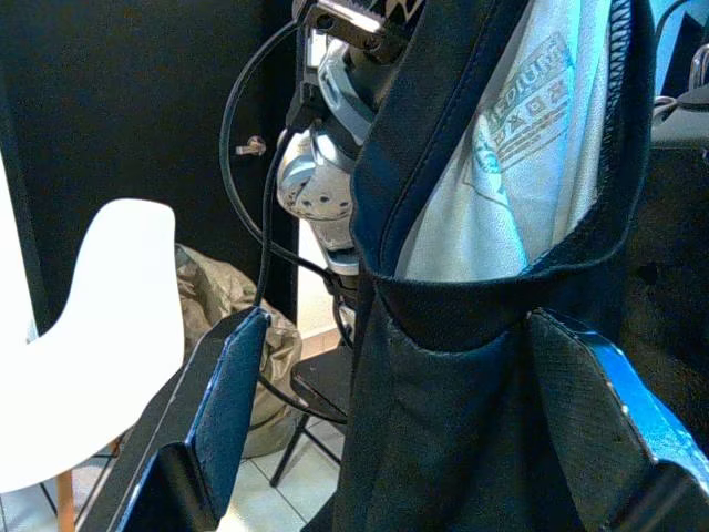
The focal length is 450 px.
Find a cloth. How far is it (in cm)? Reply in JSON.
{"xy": [515, 188], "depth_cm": 12.3}
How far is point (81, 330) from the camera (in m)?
0.895
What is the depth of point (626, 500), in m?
0.069
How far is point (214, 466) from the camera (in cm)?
7.5
